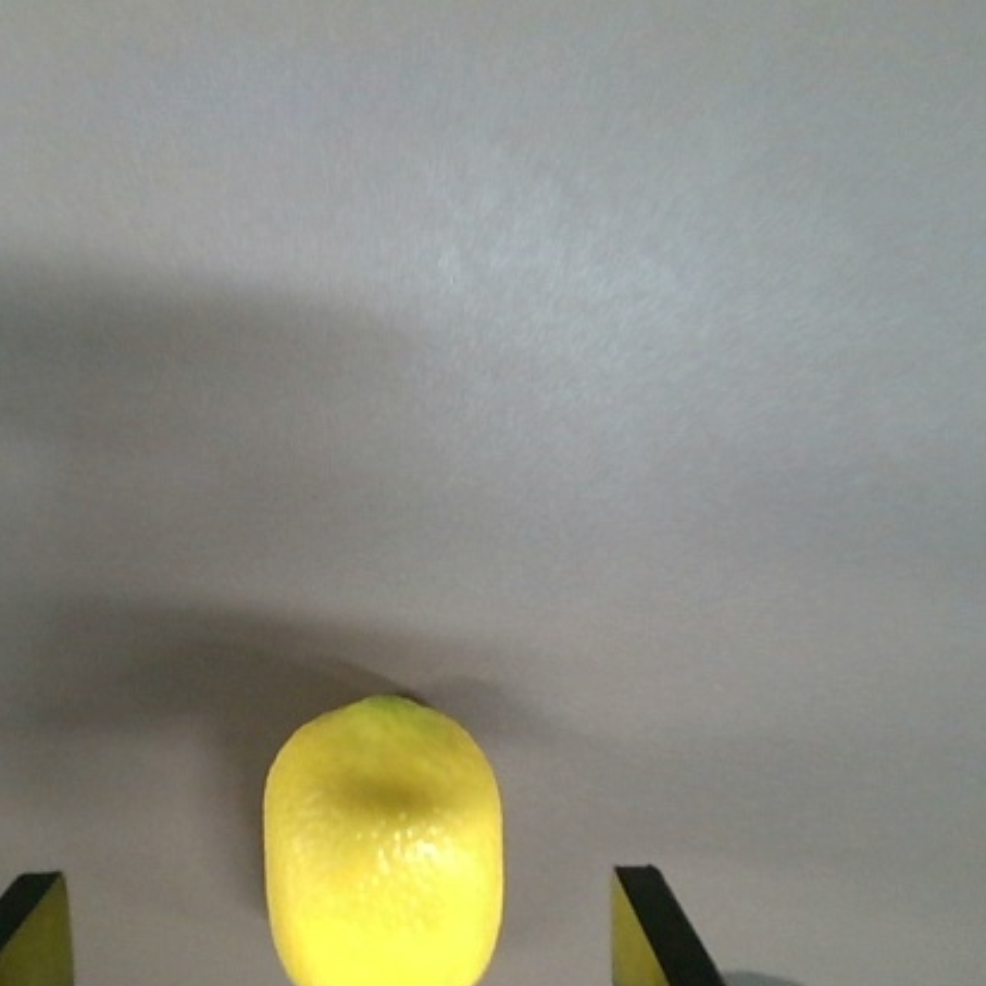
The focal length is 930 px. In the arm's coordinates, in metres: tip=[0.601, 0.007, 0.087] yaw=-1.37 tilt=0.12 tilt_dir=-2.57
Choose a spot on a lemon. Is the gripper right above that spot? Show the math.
Lemon: at (379, 860)
Going straight down, the gripper lands at: (344, 771)
Error right in the picture ≈ 0.008 m
Error up in the picture ≈ -0.017 m
Picture right, in the arm's axes = (cos(yaw), sin(yaw)) = (cos(-1.37), sin(-1.37)) = (0.199, -0.980)
Picture up, in the arm's axes = (-sin(yaw), cos(yaw)) = (0.980, 0.199)
Move = error right × picture right + error up × picture up = 0.008 × (0.199, -0.980) + (-0.017) × (0.980, 0.199) = (-0.015, -0.011) m
Goal = tip + move = (0.601, 0.007) + (-0.015, -0.011) = (0.586, -0.004) m
Length of the move = √((-0.015)² + (-0.011)²) = 0.019 m
Lined up (within 0.02 m)? 0.019 < 0.02, so yes
